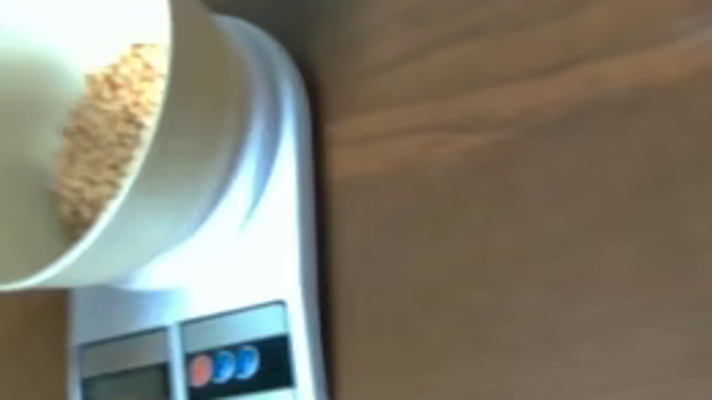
Determine whether the bowl at (45,108) is positioned at a distance of less than 0.26 m from the camera.
No.

Tell me the distance from the viewpoint to the spot at (650,327). No need to be exact.
Around 0.31 m.

From the camera's viewpoint, is the spot at (382,332) closer in than the spot at (329,28)?
Yes.

How far does the spot at (198,28) lie from the point of view of this shot? No need to be exact.
Around 0.38 m.

Distance of the spot at (277,368) from the lens? No need to be exact.
Around 0.39 m.

